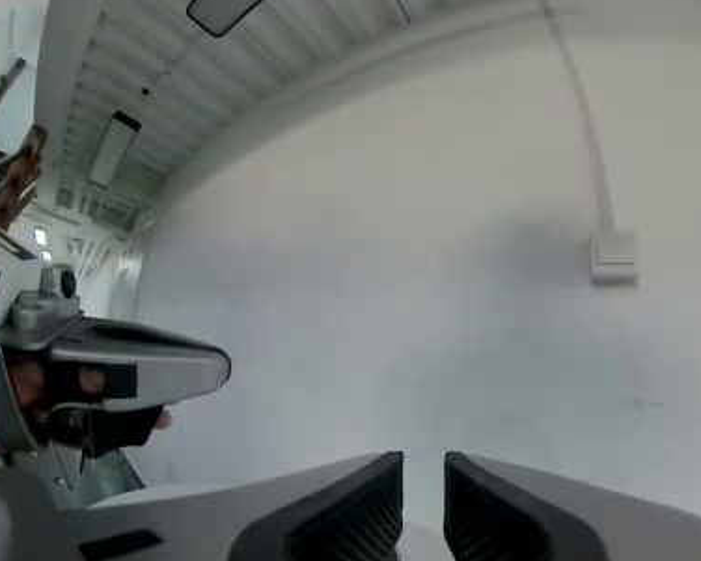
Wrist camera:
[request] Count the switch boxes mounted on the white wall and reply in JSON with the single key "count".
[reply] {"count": 1}
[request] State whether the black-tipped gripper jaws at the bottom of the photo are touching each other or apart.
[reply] The jaws are apart, with a gap between their black tips.
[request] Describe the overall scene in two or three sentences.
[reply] A wide-angle view shows a mostly bare white wall under a white ribbed ceiling with rectangular light fixtures. Two black-tipped gripper jaws stick up at the bottom, and a hand is partly visible at the left with a grey and black device. A light switch is mounted on the wall at the right, with a strip running up from it.
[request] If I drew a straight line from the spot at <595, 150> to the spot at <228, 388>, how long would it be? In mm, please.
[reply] approx 1338 mm
